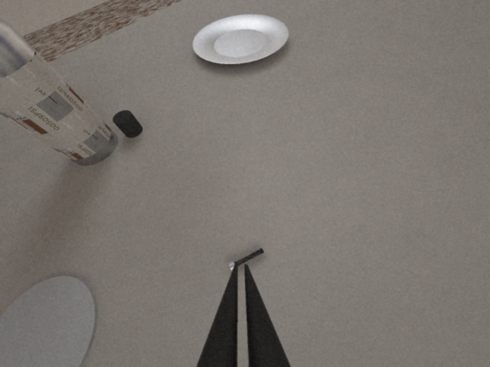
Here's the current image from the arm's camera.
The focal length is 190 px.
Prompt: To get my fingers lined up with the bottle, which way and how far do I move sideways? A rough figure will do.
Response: Left 197 mm

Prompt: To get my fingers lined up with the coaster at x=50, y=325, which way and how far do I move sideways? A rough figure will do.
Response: Left 174 mm

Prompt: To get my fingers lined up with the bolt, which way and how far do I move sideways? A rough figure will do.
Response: Right 5 mm

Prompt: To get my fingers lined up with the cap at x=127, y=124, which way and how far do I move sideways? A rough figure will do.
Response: Left 157 mm

